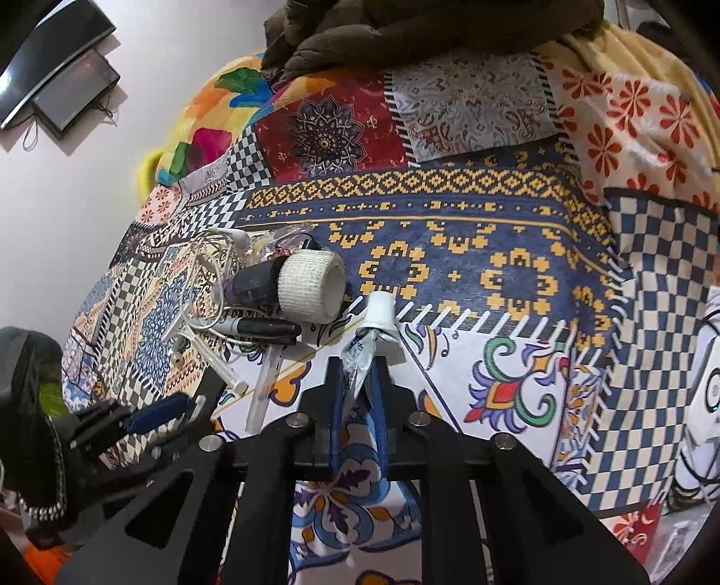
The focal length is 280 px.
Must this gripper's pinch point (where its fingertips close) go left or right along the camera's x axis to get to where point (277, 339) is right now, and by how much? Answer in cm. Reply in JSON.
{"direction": "left", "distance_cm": 4.3}

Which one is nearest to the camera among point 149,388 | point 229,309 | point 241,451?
point 241,451

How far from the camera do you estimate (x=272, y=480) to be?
5.4 cm

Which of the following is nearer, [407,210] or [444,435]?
[444,435]

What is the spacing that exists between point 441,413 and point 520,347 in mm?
48

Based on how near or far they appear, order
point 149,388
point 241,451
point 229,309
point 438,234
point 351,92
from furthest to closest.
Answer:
point 351,92, point 149,388, point 229,309, point 438,234, point 241,451

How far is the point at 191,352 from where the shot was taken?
20.5 cm

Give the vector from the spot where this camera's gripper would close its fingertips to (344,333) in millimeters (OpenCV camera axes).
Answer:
(-5, -17, 24)

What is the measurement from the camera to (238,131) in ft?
1.450

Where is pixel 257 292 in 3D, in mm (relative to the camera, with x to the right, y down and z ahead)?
(-53, -3, 150)

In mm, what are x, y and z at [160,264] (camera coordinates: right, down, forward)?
(-275, -47, 330)

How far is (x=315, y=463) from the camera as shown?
66mm

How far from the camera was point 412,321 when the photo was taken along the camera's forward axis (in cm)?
14.0

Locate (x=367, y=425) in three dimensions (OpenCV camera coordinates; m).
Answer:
(0.008, 0.062, 0.125)

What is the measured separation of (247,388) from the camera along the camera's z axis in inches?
6.44

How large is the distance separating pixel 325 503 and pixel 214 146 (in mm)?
608

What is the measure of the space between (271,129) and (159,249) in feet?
0.838

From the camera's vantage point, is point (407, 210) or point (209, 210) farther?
point (209, 210)

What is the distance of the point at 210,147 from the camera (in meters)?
0.466

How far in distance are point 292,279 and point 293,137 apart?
26.6 centimetres

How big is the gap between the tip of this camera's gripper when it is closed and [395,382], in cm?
2.1

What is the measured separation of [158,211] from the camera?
564 mm

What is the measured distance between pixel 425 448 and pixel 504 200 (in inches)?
5.95

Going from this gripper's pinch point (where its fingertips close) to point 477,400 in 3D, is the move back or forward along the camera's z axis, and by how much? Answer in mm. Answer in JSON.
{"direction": "back", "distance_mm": 20}

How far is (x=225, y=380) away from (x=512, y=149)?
0.975ft

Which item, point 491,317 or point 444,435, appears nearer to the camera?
point 444,435

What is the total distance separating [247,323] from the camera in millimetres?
158
